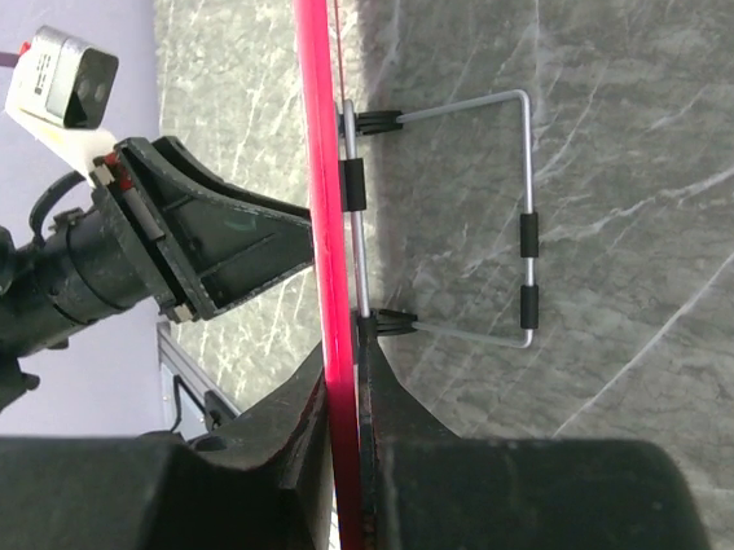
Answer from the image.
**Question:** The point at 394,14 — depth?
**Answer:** The camera is 35.5 cm from the point at 394,14.

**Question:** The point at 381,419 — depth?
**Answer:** The camera is 8.6 cm from the point at 381,419.

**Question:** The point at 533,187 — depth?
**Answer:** The camera is 29.5 cm from the point at 533,187.

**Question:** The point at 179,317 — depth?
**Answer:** The camera is 26.6 cm from the point at 179,317.

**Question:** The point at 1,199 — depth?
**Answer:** The camera is 66.5 cm from the point at 1,199.

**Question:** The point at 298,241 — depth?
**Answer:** The camera is 28.1 cm from the point at 298,241.

